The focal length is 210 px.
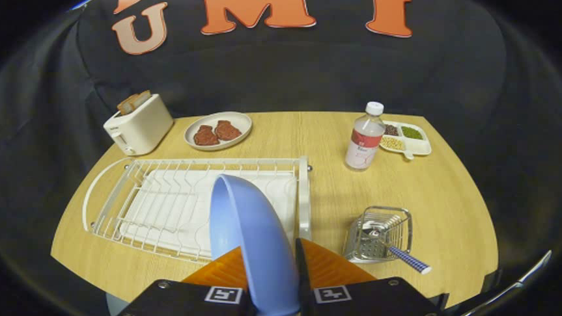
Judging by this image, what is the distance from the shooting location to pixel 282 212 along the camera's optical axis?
0.375 m

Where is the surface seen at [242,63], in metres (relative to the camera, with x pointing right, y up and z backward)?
(-0.112, 0.328, -0.576)

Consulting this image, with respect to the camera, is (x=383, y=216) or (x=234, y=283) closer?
(x=234, y=283)

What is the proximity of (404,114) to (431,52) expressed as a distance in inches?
11.05

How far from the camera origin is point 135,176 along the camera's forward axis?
0.468m

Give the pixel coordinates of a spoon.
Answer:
[400, 253]

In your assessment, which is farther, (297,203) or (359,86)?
(359,86)

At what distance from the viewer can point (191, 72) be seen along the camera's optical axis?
0.601 metres

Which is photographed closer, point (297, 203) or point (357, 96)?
point (297, 203)

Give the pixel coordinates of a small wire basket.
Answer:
[378,234]

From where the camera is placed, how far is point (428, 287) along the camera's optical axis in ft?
0.796

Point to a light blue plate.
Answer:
[254, 238]

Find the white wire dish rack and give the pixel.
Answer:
[162,202]

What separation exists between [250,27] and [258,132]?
0.348 m

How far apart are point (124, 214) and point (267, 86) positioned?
0.578 m

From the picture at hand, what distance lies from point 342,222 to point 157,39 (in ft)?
2.556

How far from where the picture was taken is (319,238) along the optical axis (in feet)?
1.146

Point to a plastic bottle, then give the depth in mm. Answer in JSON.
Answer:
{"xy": [365, 138], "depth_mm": 366}

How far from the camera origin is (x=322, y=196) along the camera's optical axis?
1.352 feet

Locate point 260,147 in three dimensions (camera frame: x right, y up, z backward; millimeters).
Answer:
(-51, 31, -522)

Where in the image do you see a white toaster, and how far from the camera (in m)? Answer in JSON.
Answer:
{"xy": [138, 121], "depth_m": 0.471}

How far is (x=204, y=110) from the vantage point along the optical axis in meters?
0.707

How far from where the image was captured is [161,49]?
528 mm
